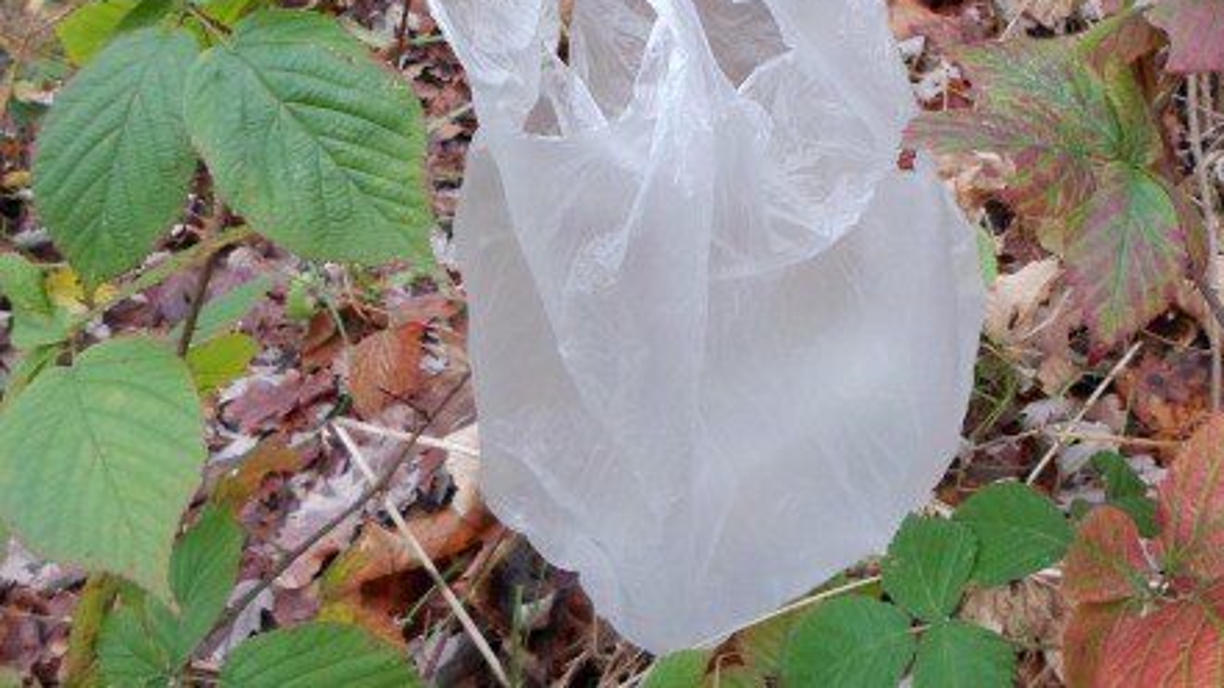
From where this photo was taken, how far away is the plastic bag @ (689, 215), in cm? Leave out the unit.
95.7
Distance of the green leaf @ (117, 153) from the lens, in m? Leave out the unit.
0.861
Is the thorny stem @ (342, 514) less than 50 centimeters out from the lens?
No
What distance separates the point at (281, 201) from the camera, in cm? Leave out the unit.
85.8
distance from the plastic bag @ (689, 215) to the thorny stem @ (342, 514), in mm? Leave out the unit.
407
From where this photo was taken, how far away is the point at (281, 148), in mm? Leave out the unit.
862
